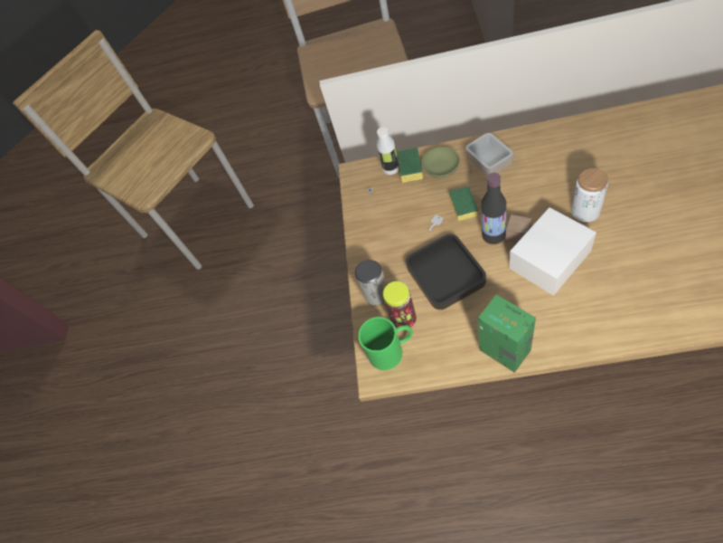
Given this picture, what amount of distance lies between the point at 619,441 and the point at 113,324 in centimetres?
205.6

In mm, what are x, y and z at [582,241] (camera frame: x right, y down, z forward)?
(518, -71, 1302)

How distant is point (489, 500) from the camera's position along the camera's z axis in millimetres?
1786

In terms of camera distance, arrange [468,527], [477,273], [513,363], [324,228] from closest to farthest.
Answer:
[513,363] → [477,273] → [468,527] → [324,228]

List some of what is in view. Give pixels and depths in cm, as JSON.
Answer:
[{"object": "box", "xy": [551, 251], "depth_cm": 130.5}, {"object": "mug", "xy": [380, 339], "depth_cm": 136.3}, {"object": "tray", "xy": [489, 154], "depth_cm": 159.4}, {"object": "bottle", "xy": [387, 151], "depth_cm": 155.1}]

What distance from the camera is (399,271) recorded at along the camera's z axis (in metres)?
1.46

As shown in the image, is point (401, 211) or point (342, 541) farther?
point (342, 541)

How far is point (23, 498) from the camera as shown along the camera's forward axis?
2.11m

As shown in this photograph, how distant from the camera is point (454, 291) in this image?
139.1 centimetres

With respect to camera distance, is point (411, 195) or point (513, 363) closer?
point (513, 363)

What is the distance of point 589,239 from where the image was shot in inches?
51.22

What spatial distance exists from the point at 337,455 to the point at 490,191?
3.720ft

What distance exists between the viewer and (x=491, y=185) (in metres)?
1.27

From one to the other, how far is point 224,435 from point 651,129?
68.40 inches

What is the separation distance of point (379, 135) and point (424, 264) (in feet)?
1.24

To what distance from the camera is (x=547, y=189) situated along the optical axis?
4.910 ft

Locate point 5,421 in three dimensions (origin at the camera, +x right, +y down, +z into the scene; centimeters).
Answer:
(-147.1, 61.9, 229.8)

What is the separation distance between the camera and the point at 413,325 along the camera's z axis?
4.468 feet
